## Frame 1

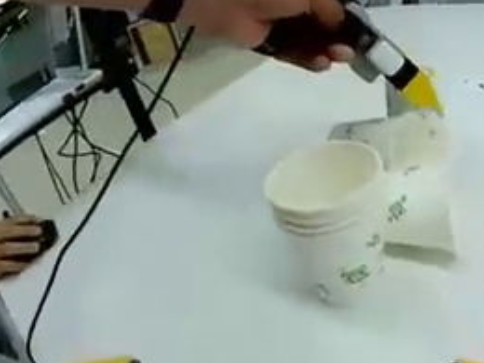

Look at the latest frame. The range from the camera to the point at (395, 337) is 23.3 cm.
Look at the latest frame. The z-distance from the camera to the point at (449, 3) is 93.1 cm.
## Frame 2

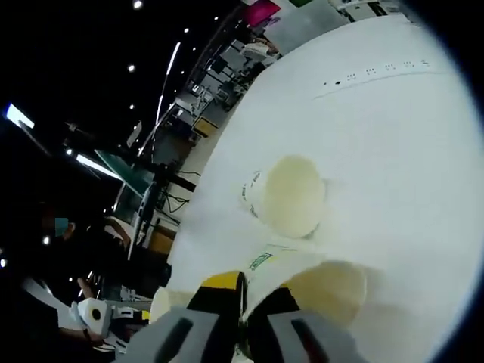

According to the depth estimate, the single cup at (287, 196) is 12.9 cm from the camera.
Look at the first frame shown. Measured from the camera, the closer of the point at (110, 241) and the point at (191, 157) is the point at (110, 241).
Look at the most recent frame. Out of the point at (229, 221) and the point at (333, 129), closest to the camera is the point at (333, 129).
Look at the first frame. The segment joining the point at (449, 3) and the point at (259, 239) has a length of 98.7 cm.
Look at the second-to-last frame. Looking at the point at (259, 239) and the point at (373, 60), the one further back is the point at (259, 239).
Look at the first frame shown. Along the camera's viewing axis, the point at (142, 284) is 37.3 cm out.
